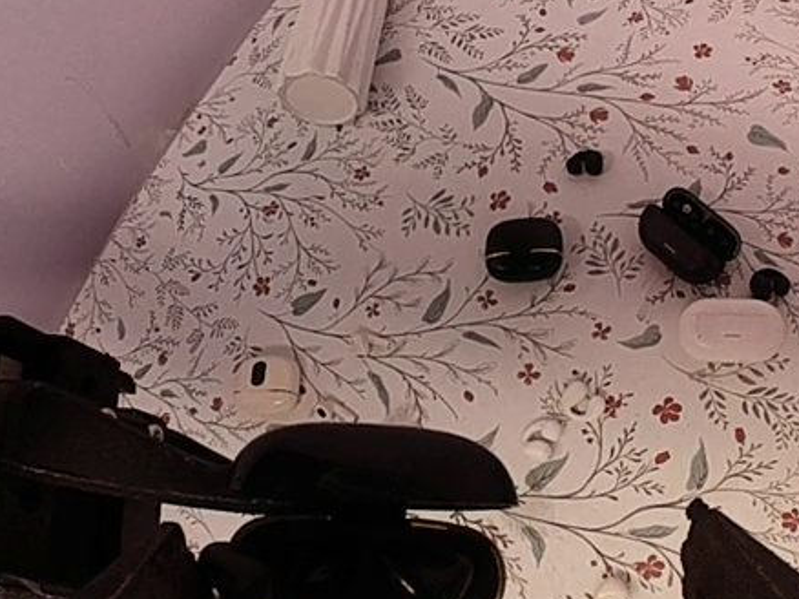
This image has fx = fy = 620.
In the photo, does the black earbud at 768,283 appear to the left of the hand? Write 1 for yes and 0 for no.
0

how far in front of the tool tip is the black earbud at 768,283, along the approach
~24.5 centimeters.

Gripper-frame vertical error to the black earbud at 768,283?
Down by 9.0 centimeters.

